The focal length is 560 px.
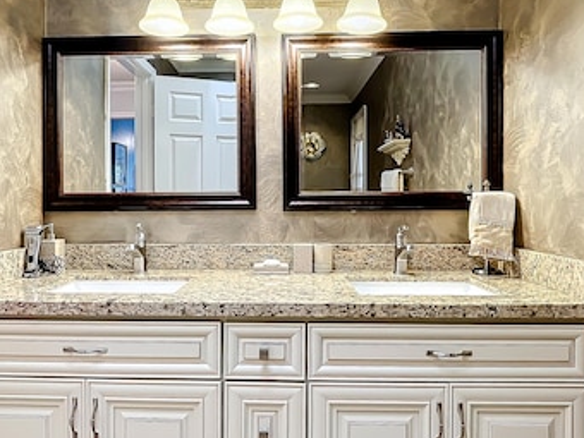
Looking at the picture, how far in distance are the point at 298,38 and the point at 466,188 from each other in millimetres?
883

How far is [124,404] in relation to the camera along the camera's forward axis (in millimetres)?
1580

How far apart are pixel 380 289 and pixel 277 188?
0.57 m

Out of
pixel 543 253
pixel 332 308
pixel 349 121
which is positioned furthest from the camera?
pixel 349 121

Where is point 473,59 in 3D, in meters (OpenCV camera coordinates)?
(0.71, -0.63, 2.21)

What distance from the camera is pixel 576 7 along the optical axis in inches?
64.7

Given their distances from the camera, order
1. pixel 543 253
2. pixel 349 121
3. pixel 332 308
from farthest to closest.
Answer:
pixel 349 121 > pixel 543 253 > pixel 332 308

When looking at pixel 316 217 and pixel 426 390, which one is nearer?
pixel 426 390

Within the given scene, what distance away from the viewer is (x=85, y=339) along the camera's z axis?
5.19 feet

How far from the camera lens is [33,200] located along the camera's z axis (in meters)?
2.12

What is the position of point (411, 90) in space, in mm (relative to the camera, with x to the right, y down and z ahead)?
(469, -511, 2219)

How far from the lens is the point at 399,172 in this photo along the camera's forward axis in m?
2.22

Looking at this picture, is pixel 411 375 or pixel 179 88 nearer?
pixel 411 375

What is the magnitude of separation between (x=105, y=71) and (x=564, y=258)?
1.79m

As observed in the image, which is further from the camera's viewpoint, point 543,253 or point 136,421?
point 543,253

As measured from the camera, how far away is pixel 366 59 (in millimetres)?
2211

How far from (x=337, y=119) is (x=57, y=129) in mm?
1120

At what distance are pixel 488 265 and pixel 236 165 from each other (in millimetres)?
1035

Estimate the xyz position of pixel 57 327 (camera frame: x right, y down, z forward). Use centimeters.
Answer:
(-66, 30, 158)

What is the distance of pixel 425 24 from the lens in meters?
2.20

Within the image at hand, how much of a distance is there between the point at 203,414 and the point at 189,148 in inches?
41.9

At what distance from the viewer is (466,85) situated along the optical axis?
2.21 m

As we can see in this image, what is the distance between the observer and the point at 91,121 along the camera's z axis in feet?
7.29
